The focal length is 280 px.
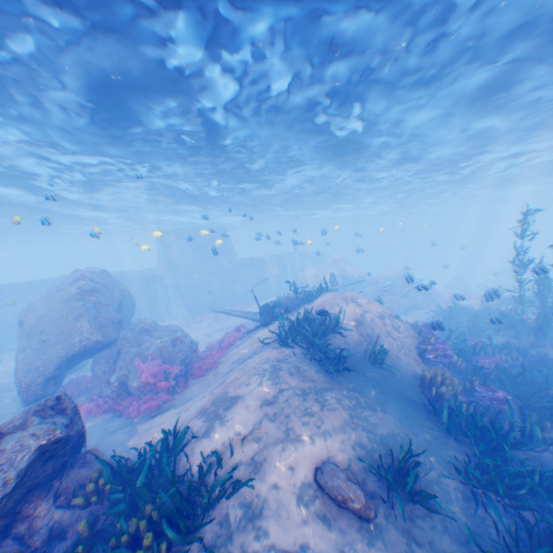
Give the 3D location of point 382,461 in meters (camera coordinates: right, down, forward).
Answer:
(2.48, 4.35, 6.49)

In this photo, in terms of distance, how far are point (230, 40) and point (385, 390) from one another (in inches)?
489

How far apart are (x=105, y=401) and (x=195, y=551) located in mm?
8606

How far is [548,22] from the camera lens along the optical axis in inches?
367

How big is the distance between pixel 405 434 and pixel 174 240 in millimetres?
33762

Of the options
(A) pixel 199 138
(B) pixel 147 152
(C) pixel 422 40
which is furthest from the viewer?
(B) pixel 147 152

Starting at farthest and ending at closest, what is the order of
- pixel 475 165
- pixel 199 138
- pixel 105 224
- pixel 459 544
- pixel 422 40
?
pixel 105 224 → pixel 475 165 → pixel 199 138 → pixel 422 40 → pixel 459 544

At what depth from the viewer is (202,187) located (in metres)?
24.7

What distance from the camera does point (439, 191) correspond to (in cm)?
3447

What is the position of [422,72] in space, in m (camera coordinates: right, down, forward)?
(5.97, -8.38, 11.34)

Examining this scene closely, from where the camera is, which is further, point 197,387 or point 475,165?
point 475,165

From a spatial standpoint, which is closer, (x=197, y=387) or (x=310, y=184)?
(x=197, y=387)

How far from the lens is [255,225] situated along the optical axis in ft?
166

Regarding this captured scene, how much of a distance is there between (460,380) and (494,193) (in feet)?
133

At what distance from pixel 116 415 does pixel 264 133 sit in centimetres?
1530

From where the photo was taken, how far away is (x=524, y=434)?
307 inches

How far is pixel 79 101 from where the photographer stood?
11438mm

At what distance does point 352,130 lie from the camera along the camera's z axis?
1598cm

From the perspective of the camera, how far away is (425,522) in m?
5.36

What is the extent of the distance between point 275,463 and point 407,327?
8.42 metres

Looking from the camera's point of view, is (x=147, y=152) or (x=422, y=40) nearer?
(x=422, y=40)

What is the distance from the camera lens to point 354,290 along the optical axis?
1215 inches

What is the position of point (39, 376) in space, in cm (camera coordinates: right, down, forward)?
(-950, 400, 1108)
